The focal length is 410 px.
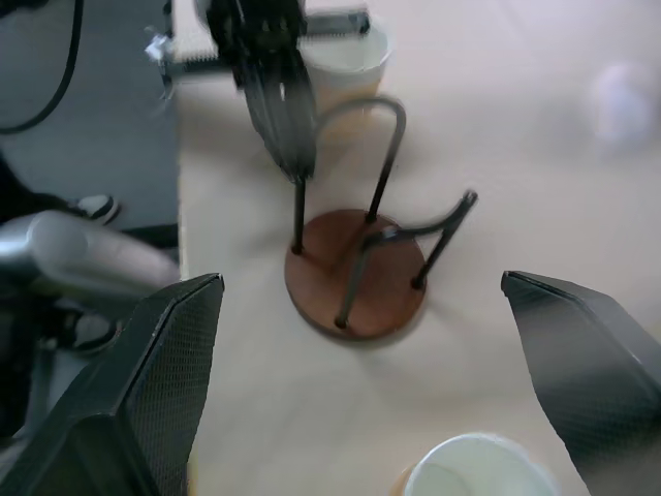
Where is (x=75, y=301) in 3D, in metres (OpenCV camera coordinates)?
(-0.264, 0.056, 0.428)

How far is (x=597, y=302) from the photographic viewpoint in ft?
0.248

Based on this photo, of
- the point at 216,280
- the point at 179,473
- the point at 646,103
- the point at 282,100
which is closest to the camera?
the point at 179,473

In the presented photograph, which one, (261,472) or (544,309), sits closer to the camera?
(544,309)

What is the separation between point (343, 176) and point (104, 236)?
285 mm

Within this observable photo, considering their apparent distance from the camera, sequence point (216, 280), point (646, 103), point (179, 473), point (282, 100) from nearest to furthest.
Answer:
point (179, 473) → point (216, 280) → point (282, 100) → point (646, 103)

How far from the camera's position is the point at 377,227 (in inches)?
12.56

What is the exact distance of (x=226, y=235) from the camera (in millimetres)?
313

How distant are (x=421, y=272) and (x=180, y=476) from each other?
0.804 feet

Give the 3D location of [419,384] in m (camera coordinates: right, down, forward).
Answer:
(0.063, 0.091, 0.269)

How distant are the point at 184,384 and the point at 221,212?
26.0 cm

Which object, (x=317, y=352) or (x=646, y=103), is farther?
(x=646, y=103)

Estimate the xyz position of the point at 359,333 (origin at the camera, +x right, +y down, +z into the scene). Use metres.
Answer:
(0.024, 0.058, 0.278)

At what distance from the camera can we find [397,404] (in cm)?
26.2

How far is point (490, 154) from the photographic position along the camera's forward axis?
0.363m

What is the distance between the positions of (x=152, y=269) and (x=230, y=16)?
13.94 inches

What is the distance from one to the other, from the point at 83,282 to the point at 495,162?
417mm

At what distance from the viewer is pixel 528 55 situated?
43.9cm

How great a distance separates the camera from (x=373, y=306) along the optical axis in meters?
0.287

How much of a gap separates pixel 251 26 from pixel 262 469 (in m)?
0.250

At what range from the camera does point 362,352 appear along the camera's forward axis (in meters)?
0.277

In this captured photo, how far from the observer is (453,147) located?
1.200 feet

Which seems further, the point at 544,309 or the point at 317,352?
the point at 317,352
